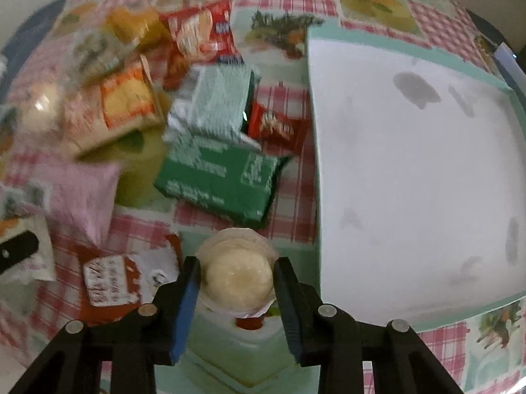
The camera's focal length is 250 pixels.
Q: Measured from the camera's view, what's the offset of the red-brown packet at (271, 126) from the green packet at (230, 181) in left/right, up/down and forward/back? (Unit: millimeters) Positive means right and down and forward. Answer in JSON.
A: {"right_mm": 27, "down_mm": -38, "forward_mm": 16}
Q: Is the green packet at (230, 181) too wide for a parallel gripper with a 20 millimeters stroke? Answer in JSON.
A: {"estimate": true}
